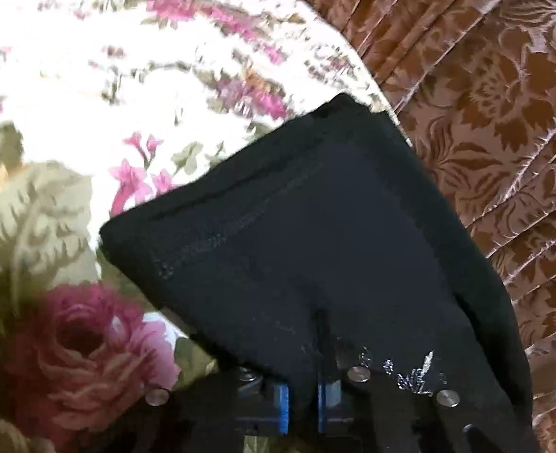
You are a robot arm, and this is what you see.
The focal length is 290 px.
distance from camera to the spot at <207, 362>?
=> Roughly 91 mm
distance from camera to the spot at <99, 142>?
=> Roughly 100 mm
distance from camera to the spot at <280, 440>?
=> Roughly 88 mm
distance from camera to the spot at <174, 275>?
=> Roughly 90 mm
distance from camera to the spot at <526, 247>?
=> Roughly 350 mm
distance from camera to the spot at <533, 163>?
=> Roughly 299 mm
